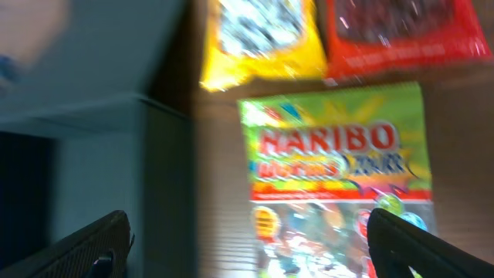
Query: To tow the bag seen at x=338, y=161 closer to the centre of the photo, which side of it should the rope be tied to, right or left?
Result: Left.
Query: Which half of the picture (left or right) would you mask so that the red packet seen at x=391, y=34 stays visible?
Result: Left.
